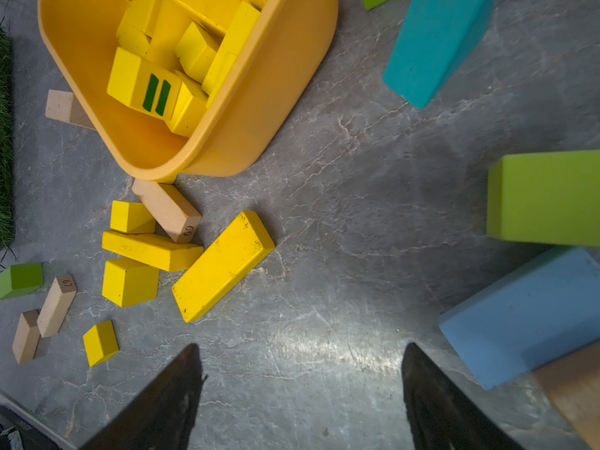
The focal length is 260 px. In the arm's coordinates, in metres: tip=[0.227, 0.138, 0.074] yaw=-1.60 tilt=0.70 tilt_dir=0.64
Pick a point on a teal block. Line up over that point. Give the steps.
Teal block: at (435, 41)
Going straight down, the gripper lands at: (350, 313)
Gap right in the image ~ 0.047 m
Gap up in the image ~ 0.124 m
Image right, in the arm's axes = (cos(yaw), sin(yaw)) = (cos(-1.60), sin(-1.60)) = (-0.029, -1.000)
Image up, in the arm's axes = (-sin(yaw), cos(yaw)) = (1.000, -0.029)
Move = gap right * image right + gap up * image up = 0.047 * (-0.029, -1.000) + 0.124 * (1.000, -0.029) = (0.123, -0.051) m
Target = tip + move = (0.227, 0.138) + (0.123, -0.051) = (0.350, 0.087) m
Length of the move = sqrt(0.123**2 + (-0.051)**2) = 0.133 m
Lined up before moving (within 0.02 m)? 0.133 >= 0.02, so no
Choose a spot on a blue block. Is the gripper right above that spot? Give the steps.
Blue block: at (538, 315)
Going straight down, the gripper lands at: (350, 313)
Gap right in the image ~ 0.081 m
Gap up in the image ~ 0.013 m
Image right, in the arm's axes = (cos(yaw), sin(yaw)) = (cos(-1.60), sin(-1.60)) = (-0.029, -1.000)
Image up, in the arm's axes = (-sin(yaw), cos(yaw)) = (1.000, -0.029)
Move = gap right * image right + gap up * image up = 0.081 * (-0.029, -1.000) + 0.013 * (1.000, -0.029) = (0.011, -0.081) m
Target = tip + move = (0.227, 0.138) + (0.011, -0.081) = (0.238, 0.057) m
Length of the move = sqrt(0.011**2 + (-0.081)**2) = 0.082 m
Lined up (within 0.02 m)? 0.082 >= 0.02, so no
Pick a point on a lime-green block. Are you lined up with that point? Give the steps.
Lime-green block: at (551, 197)
Going straight down, the gripper lands at: (350, 313)
Gap right in the image ~ 0.081 m
Gap up in the image ~ 0.055 m
Image right, in the arm's axes = (cos(yaw), sin(yaw)) = (cos(-1.60), sin(-1.60)) = (-0.029, -1.000)
Image up, in the arm's axes = (-sin(yaw), cos(yaw)) = (1.000, -0.029)
Move = gap right * image right + gap up * image up = 0.081 * (-0.029, -1.000) + 0.055 * (1.000, -0.029) = (0.053, -0.083) m
Target = tip + move = (0.227, 0.138) + (0.053, -0.083) = (0.280, 0.055) m
Length of the move = sqrt(0.053**2 + (-0.083)**2) = 0.098 m
Lined up (within 0.02 m)? 0.098 >= 0.02, so no
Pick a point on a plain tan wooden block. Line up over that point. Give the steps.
Plain tan wooden block: at (168, 209)
Going straight down, the gripper lands at: (350, 313)
Gap right in the image ~ -0.143 m
Gap up in the image ~ 0.060 m
Image right, in the arm's axes = (cos(yaw), sin(yaw)) = (cos(-1.60), sin(-1.60)) = (-0.029, -1.000)
Image up, in the arm's axes = (-sin(yaw), cos(yaw)) = (1.000, -0.029)
Move = gap right * image right + gap up * image up = -0.143 * (-0.029, -1.000) + 0.060 * (1.000, -0.029) = (0.064, 0.141) m
Target = tip + move = (0.227, 0.138) + (0.064, 0.141) = (0.291, 0.279) m
Length of the move = sqrt(0.064**2 + 0.141**2) = 0.155 m
Lined up before moving (within 0.02 m)? 0.155 >= 0.02, so no
